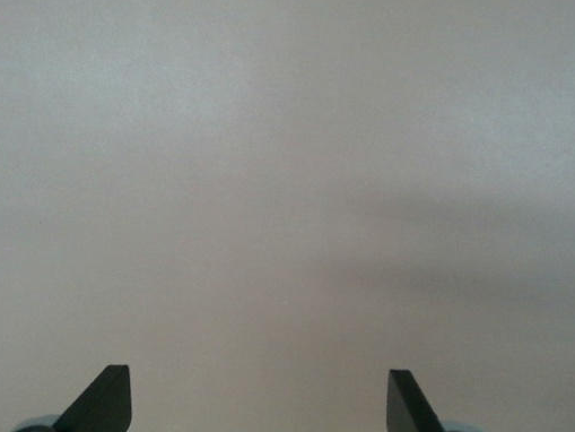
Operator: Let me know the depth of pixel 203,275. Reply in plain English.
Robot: 59.9 centimetres.
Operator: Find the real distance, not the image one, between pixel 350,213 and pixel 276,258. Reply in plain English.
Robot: The distance is about 11.7 centimetres.
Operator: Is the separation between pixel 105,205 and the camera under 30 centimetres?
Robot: No
